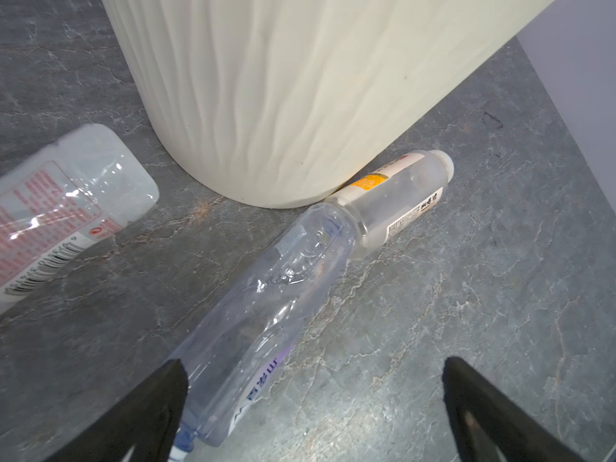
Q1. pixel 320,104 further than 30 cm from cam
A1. Nope

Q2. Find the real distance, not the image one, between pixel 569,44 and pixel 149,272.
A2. 79.3 cm

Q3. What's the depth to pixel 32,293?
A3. It's 16.6 cm away.

